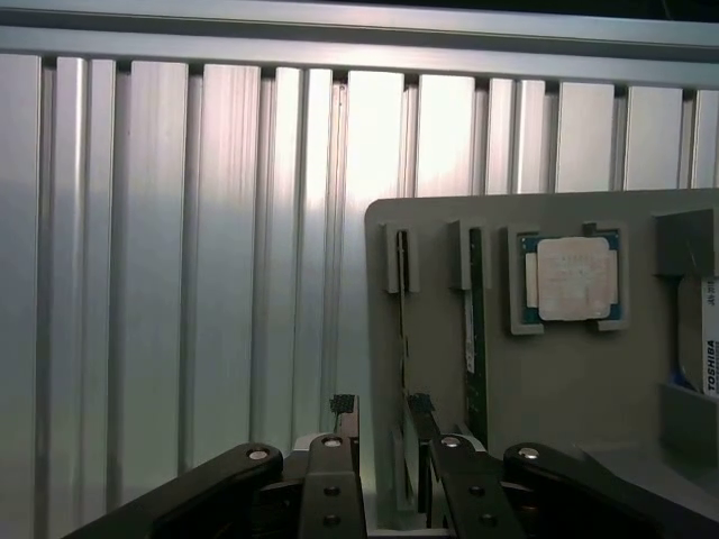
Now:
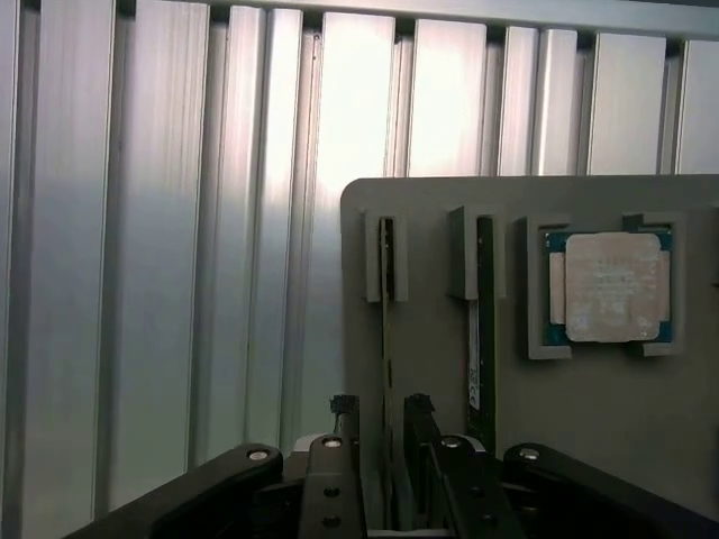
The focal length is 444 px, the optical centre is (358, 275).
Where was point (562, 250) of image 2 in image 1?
[534, 251]
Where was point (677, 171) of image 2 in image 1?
[625, 187]
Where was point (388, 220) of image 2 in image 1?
[403, 232]
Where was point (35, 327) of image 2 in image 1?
[130, 318]
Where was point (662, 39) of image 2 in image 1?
[611, 86]
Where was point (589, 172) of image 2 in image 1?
[556, 188]
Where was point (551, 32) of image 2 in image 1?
[524, 82]
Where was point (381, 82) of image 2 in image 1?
[394, 123]
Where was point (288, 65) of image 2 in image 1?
[321, 111]
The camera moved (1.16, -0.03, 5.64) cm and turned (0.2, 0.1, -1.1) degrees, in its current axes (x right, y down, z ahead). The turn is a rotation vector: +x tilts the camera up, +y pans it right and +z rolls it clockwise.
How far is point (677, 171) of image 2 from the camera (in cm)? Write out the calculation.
In image 1: (625, 187)
Lens distortion: small
Without the rotation = (625, 187) rotated by (-0.2, -0.1, 1.1) degrees = (625, 194)
Shift in x = 625 - 677 = -52 px
Pixels from centre = 625 - 358 = 267 px
Depth = (focal length × move right - pixels from centre × move ahead) / shift = (444 × 1.16 - 267 × 5.64) / (-52) = (515.04 - 1505.88) / (-52) = -990.84 / (-52) = 19.1 cm
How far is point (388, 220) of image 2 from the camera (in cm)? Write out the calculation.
In image 1: (403, 232)
Lens distortion: small
Without the rotation = (403, 232) rotated by (-0.2, -0.1, 1.1) degrees = (403, 234)
Shift in x = 403 - 388 = 15 px
Pixels from centre = 403 - 358 = 45 px
Depth = (focal length × move right - pixels from centre × move ahead) / shift = (444 × 1.16 - 45 × 5.64) / 15 = (515.04 - 253.8) / 15 = 261.24 / 15 = 17.4 cm
